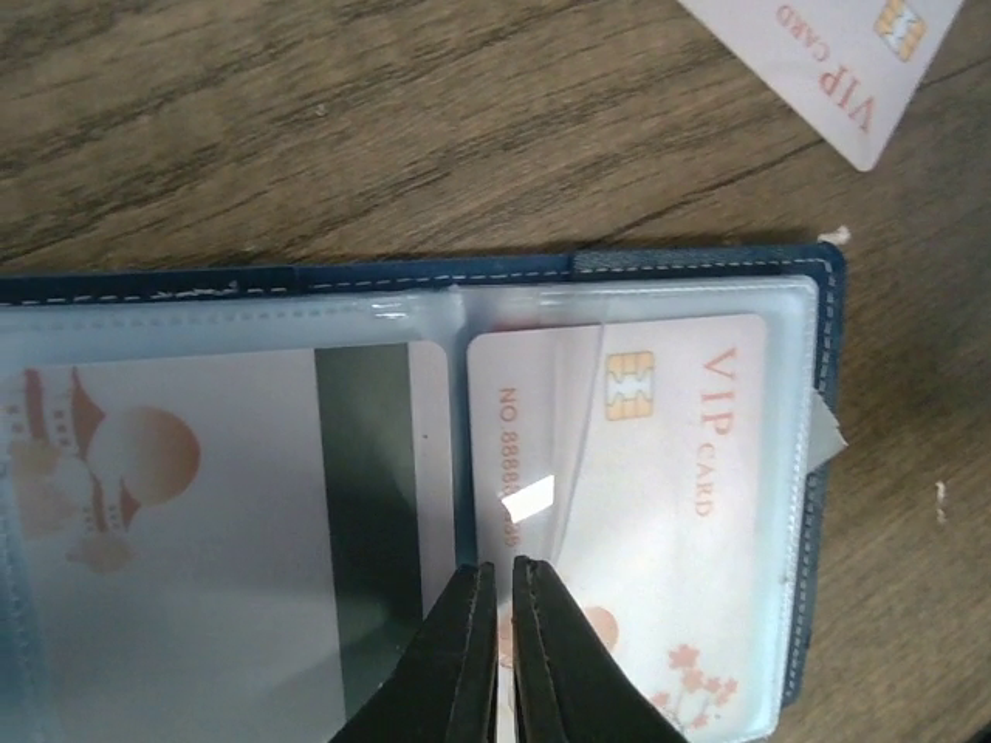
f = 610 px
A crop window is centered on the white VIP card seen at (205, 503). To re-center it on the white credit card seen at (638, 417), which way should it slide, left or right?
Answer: right
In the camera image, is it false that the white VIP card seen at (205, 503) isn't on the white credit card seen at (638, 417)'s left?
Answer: yes
